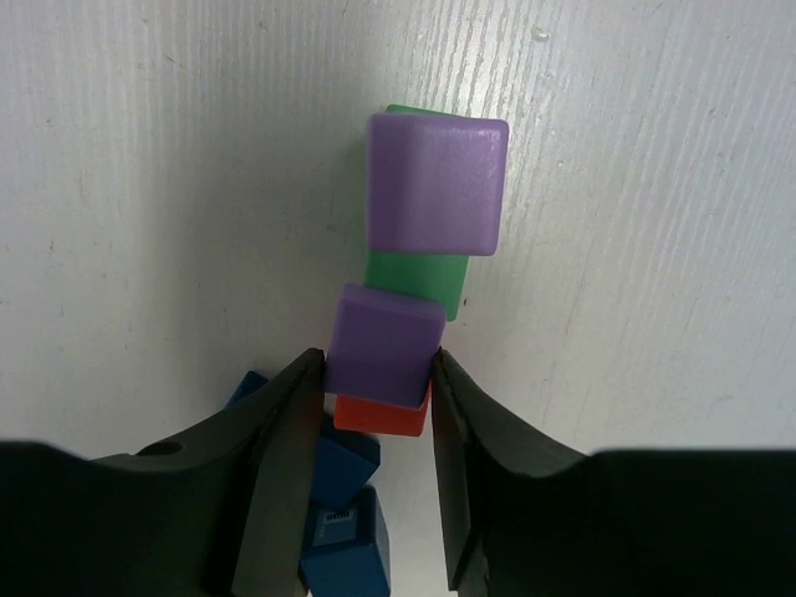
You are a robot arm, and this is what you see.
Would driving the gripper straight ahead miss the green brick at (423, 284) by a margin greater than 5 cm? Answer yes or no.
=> no
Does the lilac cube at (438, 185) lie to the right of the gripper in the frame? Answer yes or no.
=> yes
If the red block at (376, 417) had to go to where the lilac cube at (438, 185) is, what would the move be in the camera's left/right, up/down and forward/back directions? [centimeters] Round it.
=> right by 2 cm; up by 6 cm; back by 5 cm
